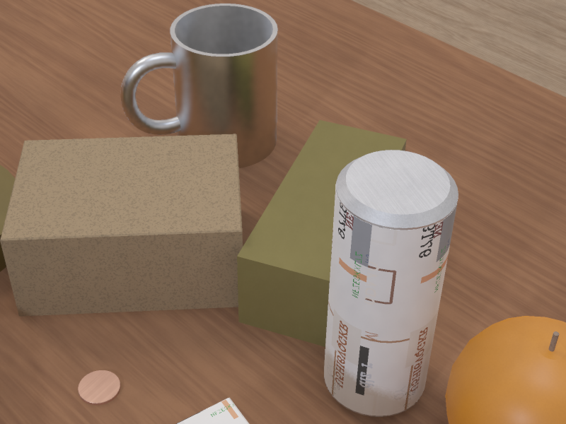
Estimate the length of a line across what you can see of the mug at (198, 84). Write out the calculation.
Actual size ≈ 10.0 cm
Endpoints: (122, 84), (277, 86)
Size in the image = √((277 − 122)² + (86 − 84)²) = 155 px
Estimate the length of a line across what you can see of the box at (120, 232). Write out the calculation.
Actual size ≈ 10.4 cm
Endpoints: (117, 138), (124, 311)
Size in the image = √((124 − 117)² + (311 − 138)²) = 173 px
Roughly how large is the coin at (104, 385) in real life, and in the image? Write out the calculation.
Actual size ≈ 2.1 cm
Endpoints: (79, 391), (119, 383)
Size in the image = √((119 − 79)² + (391 − 383)²) = 41 px
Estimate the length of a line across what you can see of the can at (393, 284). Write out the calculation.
Actual size ≈ 5.1 cm
Endpoints: (331, 274), (441, 292)
Size in the image = √((441 − 331)² + (292 − 274)²) = 111 px
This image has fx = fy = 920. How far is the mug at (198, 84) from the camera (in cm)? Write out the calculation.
Distance from the camera = focal length × actual size ÷ size in the image = 920 × 10.0 ÷ 155 = 59.4 cm
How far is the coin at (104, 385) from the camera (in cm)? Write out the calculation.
Distance from the camera = focal length × actual size ÷ size in the image = 920 × 2.1 ÷ 41 = 47.1 cm
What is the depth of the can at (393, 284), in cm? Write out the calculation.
Distance from the camera = focal length × actual size ÷ size in the image = 920 × 5.1 ÷ 111 = 42.3 cm
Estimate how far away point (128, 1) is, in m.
0.80
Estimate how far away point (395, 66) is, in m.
0.73
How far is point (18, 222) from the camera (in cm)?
48.8
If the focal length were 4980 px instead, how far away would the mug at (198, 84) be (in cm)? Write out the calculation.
Distance from the camera = focal length × actual size ÷ size in the image = 4980 × 10.0 ÷ 155 = 321.3 cm
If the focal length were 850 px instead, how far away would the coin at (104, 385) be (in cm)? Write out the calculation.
Distance from the camera = focal length × actual size ÷ size in the image = 850 × 2.1 ÷ 41 = 43.5 cm
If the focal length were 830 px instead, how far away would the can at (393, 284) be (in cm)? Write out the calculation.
Distance from the camera = focal length × actual size ÷ size in the image = 830 × 5.1 ÷ 111 = 38.1 cm
